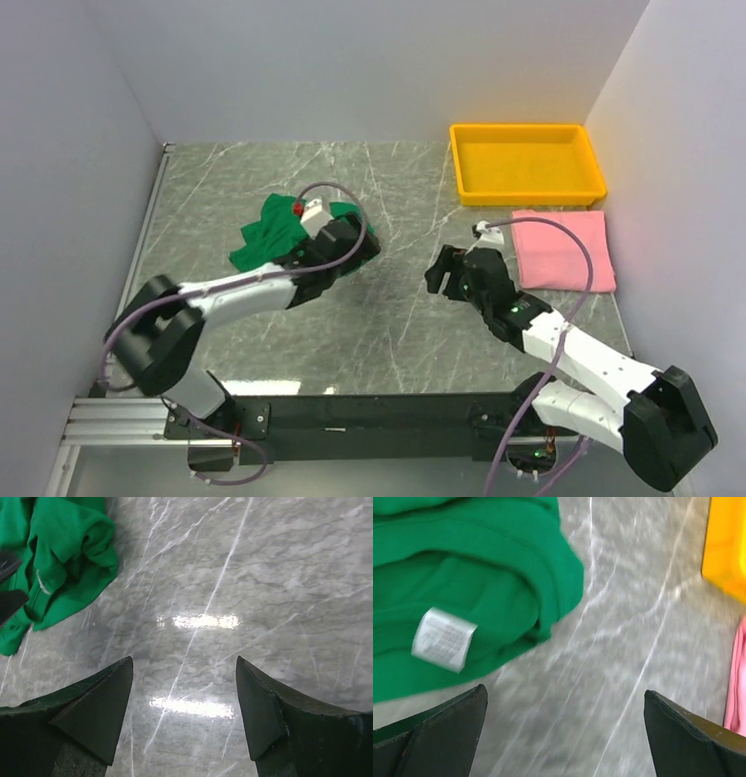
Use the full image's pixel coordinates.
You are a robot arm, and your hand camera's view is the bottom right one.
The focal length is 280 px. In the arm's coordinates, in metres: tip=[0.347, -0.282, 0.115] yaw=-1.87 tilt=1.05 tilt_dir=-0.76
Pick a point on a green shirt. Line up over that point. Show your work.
Green shirt: pixel (509, 620)
Going straight down, the gripper lands at: (494, 683)
Error right in the image ≈ -0.014 m (measured in the arm's xy plane; from this camera angle, the point appears right of the landing spot)
Error up in the image ≈ 0.043 m
Image right, in the arm's axes = (cos(yaw), sin(yaw)) = (cos(-1.87), sin(-1.87)) = (-0.295, -0.956)
Image up, in the arm's axes = (-sin(yaw), cos(yaw)) = (0.956, -0.295)
Move = error right * image right + error up * image up = -0.014 * (-0.295, -0.956) + 0.043 * (0.956, -0.295) = (0.045, 0.001) m
New position = tip + move = (0.347, -0.282) + (0.045, 0.001) = (0.392, -0.281) m
Distance to move = sqrt(0.045^2 + 0.001^2) = 0.045 m
Lined up before the move (within 0.02 m)? 0.045 >= 0.02, so no
